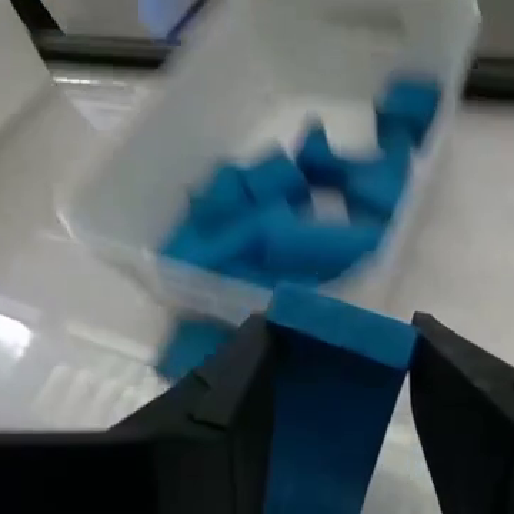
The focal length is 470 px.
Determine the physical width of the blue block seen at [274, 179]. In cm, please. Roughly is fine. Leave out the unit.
3

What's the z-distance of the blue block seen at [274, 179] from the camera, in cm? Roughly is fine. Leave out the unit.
25

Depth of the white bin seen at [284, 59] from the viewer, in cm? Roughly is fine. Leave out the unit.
31

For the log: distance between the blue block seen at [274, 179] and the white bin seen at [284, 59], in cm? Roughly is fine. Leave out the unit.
11

